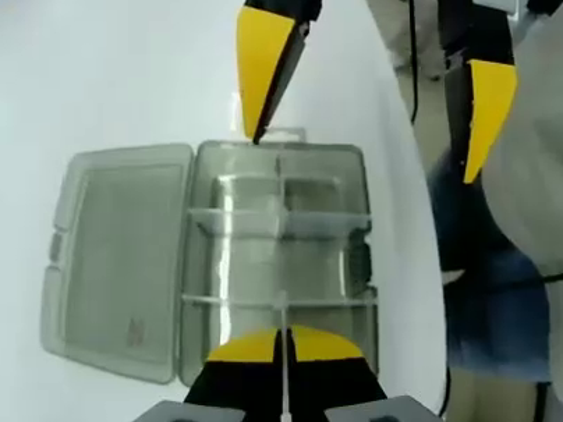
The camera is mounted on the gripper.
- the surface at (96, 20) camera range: 12.7 in
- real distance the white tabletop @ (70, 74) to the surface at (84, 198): 8.0 in
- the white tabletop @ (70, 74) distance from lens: 10.9 in
